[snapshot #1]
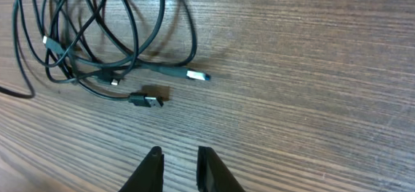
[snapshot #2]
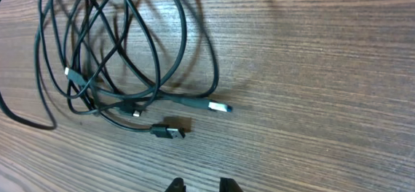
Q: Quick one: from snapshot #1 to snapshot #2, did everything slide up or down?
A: down
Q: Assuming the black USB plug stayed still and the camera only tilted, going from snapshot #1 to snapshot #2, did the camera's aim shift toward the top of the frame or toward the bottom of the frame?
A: toward the top of the frame
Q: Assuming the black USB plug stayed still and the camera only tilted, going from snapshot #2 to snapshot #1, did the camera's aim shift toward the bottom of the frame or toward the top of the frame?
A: toward the bottom of the frame
